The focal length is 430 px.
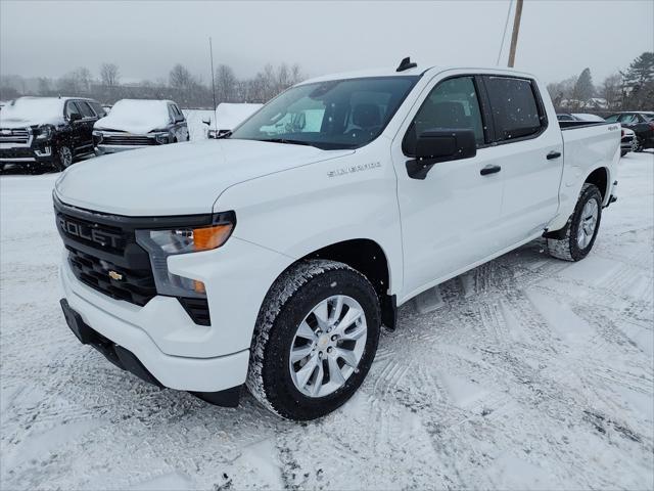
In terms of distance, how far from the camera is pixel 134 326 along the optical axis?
6.16 feet

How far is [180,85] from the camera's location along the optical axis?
42312mm

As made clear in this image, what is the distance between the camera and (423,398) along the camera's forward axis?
2.45 metres

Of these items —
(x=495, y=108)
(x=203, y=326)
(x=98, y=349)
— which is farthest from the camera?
(x=495, y=108)

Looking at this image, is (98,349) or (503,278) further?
(503,278)

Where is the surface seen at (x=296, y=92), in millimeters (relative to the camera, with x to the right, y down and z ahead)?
(-243, -1231, 3480)

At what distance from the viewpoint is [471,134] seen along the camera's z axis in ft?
7.54

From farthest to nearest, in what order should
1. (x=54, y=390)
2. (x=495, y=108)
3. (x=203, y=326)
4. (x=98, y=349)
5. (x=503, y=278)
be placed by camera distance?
1. (x=503, y=278)
2. (x=495, y=108)
3. (x=54, y=390)
4. (x=98, y=349)
5. (x=203, y=326)

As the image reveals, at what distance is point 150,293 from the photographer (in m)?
1.83

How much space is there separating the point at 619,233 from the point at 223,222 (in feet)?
19.4

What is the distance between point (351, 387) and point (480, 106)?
2.15 m

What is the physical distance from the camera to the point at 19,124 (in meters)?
9.52

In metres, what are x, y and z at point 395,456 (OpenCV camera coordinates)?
(0.33, 1.00, 2.04)

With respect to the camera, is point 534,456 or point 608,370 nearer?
point 534,456

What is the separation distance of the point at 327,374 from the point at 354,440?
0.34 meters

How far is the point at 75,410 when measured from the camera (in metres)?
2.34

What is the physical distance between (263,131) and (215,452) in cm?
207

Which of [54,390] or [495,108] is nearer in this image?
[54,390]

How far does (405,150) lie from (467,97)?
0.95m

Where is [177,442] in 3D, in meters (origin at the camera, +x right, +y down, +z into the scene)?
(-0.74, 0.98, 2.14)

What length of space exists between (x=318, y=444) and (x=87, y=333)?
50.3 inches

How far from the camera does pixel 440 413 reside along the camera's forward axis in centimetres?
232

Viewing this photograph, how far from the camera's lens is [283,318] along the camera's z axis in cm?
196
